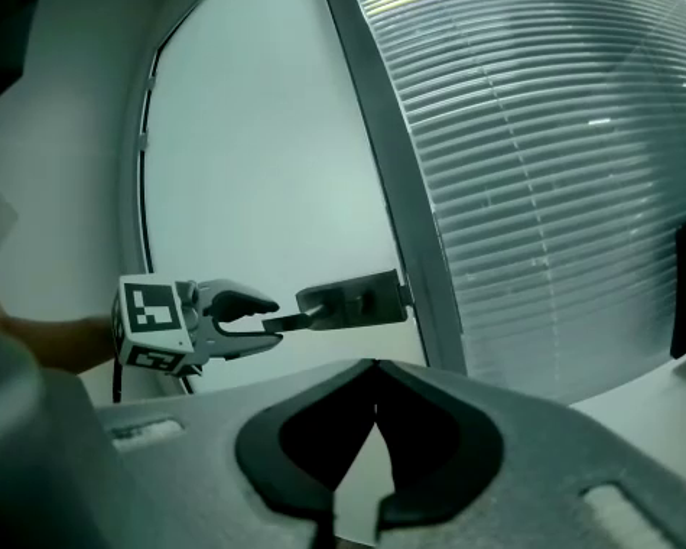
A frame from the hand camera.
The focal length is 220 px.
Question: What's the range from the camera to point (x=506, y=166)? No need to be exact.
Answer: 22 centimeters.

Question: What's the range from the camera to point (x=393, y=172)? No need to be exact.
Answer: 27 centimeters.

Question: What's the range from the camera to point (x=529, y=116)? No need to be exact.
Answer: 19 centimeters.

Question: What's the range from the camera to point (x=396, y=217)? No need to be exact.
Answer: 28 centimeters.

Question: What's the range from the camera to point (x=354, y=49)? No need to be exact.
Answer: 25 centimeters.

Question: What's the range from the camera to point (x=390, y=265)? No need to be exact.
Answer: 33 centimeters.

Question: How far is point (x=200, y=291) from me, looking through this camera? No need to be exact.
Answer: 26 centimeters.

